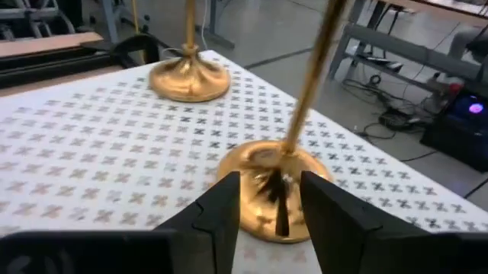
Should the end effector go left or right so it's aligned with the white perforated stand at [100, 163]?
The white perforated stand at [100, 163] lies to the gripper's left.
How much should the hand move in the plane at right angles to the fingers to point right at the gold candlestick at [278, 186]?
To aim the arm at the gold candlestick at [278, 186], jog it 0.2 in to the right and 0.4 in down.
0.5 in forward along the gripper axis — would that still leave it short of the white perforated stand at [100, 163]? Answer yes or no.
yes
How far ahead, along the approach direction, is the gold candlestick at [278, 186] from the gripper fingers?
The fingertips would come level with the gold candlestick at [278, 186] after a forward move of 0.4 in.
